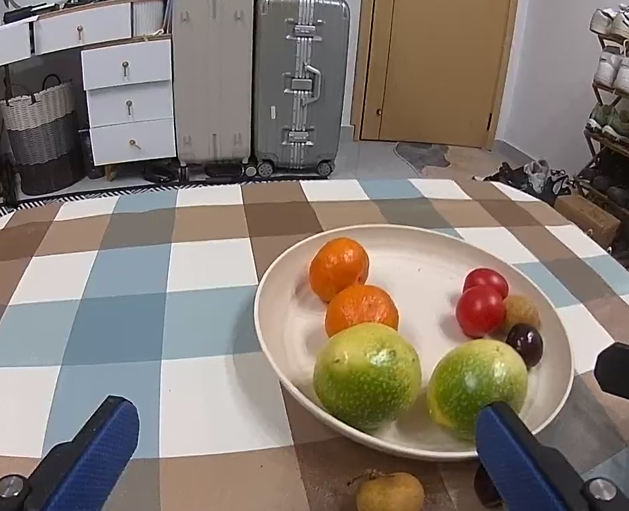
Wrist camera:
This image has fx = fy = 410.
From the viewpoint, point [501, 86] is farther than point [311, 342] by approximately 185.7 centimeters.
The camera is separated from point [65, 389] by 18.6 centimeters.
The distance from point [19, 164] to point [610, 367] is 183.4 centimeters.
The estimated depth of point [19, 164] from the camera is 131.2 centimeters.
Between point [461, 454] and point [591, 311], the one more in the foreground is point [461, 454].
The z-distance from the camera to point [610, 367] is 11.5 centimeters.
